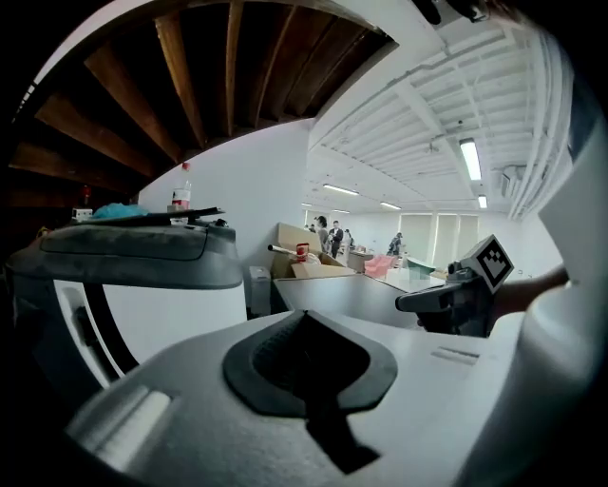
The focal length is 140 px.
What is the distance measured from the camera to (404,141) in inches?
68.49

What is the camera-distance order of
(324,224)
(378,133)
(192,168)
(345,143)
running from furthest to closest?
1. (324,224)
2. (345,143)
3. (378,133)
4. (192,168)

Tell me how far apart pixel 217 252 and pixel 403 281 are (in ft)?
14.257

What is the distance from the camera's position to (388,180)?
11.021 feet

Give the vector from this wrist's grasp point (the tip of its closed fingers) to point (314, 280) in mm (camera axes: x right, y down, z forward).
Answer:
(51, 151, 608)

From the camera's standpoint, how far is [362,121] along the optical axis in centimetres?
155.4

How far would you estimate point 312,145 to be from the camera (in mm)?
2014

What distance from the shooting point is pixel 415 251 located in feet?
16.587

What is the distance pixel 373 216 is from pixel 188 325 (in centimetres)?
683.4

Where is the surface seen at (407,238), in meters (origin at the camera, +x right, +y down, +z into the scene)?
(4.432, -0.086, 5.353)

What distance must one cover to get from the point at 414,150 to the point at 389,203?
11.369 ft

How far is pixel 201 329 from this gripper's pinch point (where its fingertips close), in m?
0.239

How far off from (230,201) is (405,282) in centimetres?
425.3

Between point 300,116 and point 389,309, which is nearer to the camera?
point 389,309

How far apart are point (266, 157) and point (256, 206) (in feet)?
1.875

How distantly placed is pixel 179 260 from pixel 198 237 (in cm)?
7.4

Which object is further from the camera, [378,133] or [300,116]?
[378,133]

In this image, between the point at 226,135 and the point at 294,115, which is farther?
the point at 294,115

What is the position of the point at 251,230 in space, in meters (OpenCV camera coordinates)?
(-0.563, -0.104, 1.497)

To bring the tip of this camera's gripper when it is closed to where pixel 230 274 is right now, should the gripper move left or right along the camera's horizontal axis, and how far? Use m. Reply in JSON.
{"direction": "left", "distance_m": 0.161}

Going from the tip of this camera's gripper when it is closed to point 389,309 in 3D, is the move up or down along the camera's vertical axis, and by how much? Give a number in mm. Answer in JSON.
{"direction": "down", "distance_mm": 200}

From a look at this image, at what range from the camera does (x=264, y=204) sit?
1.527 meters

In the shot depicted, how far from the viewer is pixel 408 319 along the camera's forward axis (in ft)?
1.245

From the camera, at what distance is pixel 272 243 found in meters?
1.634

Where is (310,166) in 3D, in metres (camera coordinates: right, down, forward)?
(0.171, -1.840, 3.360)

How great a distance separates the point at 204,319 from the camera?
20.8 centimetres

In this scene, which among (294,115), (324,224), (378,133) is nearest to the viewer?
(294,115)
